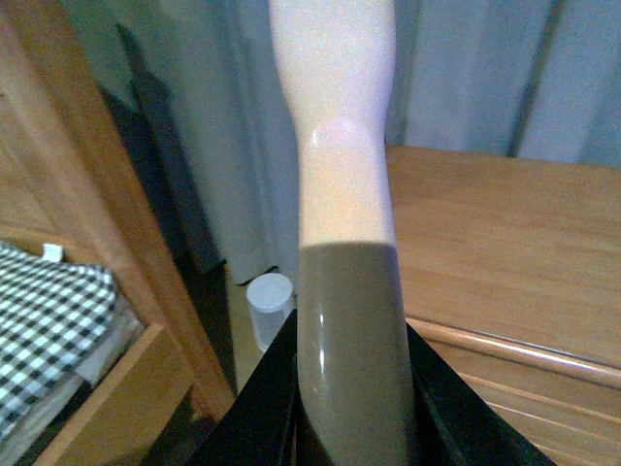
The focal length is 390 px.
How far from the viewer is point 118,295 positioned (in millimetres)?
448

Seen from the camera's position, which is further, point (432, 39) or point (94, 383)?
point (432, 39)

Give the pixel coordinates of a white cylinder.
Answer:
[269,305]

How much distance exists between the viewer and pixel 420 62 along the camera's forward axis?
2.092ft

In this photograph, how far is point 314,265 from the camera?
8.3 cm

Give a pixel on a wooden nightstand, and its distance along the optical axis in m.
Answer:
(506, 233), 0.502 m

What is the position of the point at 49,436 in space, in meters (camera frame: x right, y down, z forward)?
(-0.260, 0.198, 0.381)

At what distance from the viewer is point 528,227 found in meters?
0.506

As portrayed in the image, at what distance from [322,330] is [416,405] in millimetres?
22

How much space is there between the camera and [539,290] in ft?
1.388

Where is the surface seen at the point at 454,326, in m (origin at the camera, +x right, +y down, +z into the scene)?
(0.149, 0.093, 0.398)

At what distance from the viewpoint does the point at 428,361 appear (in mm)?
77

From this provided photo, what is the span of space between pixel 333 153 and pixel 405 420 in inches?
2.43

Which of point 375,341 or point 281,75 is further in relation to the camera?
point 281,75

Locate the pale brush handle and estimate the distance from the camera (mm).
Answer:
(343, 193), 91 mm

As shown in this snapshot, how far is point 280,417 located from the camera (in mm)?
63

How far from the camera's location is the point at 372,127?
0.338 ft

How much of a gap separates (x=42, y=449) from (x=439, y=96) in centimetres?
71.2

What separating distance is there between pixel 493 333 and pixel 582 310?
0.102 metres

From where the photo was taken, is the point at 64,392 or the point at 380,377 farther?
the point at 64,392
